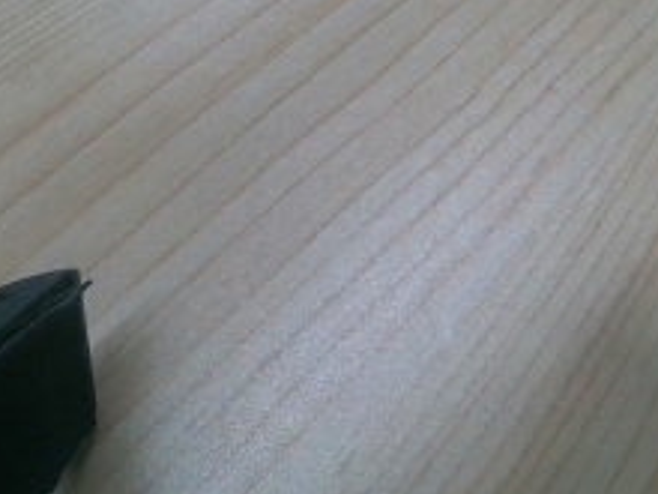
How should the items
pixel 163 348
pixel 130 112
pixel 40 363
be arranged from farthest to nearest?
1. pixel 130 112
2. pixel 163 348
3. pixel 40 363

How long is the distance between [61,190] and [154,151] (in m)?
0.017

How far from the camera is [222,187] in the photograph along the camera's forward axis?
0.374 feet

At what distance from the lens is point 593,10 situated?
0.133 m

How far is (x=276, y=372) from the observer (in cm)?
9.9

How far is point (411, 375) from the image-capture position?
99 mm

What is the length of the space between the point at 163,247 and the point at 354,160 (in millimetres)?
37

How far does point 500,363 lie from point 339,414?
0.086ft

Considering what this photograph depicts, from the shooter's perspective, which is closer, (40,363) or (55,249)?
(40,363)

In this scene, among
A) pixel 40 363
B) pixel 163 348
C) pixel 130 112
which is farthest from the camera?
pixel 130 112

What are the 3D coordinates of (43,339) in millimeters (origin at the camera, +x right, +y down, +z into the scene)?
(-32, 10, 72)

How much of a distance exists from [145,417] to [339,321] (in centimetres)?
3.3

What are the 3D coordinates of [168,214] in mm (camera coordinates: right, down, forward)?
(-28, -6, 112)

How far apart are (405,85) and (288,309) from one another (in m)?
0.050

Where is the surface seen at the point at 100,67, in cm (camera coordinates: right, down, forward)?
(-4.5, -3.5, 12.6)

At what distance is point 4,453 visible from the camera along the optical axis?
0.216ft

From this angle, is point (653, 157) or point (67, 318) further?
point (653, 157)

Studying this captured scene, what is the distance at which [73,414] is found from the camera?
3.18 inches

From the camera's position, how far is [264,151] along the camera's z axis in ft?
0.385

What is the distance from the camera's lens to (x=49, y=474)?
75 mm

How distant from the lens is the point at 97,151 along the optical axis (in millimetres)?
118

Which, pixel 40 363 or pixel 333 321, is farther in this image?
pixel 333 321
